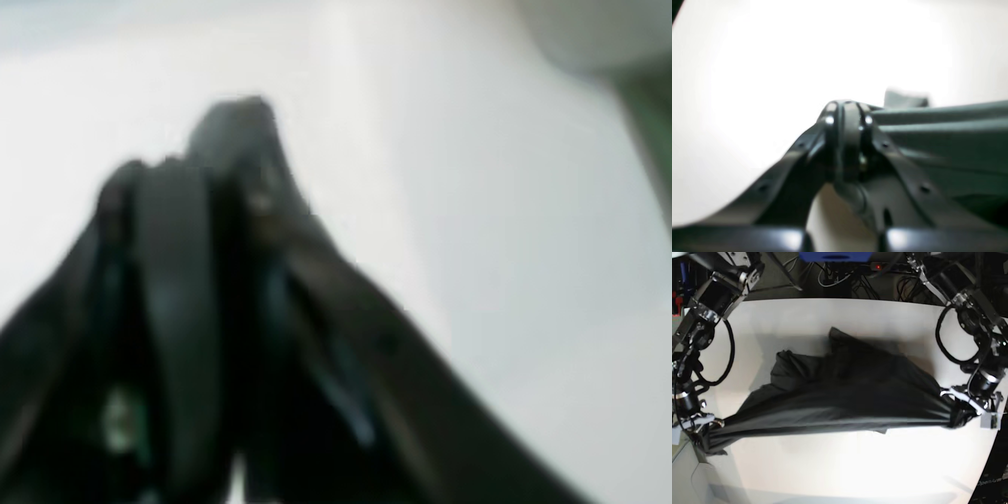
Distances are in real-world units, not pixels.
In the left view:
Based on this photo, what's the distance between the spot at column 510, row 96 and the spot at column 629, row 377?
The distance is about 18.3 centimetres.
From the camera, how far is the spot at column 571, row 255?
I'd say 40.7 centimetres.
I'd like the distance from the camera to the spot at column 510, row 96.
Close to 47.9 centimetres.
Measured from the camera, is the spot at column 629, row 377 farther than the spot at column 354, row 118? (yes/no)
No.
